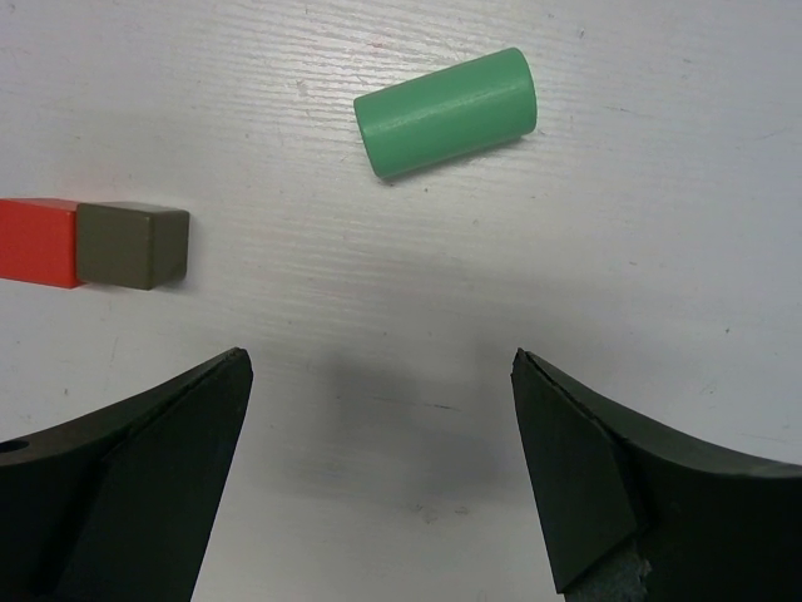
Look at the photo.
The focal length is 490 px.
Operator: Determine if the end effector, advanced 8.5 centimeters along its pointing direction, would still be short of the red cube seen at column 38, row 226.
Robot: no
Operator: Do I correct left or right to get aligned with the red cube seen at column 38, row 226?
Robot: left
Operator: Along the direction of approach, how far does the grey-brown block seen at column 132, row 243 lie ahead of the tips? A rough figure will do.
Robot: around 5 centimeters
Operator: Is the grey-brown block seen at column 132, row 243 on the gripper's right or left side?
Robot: left
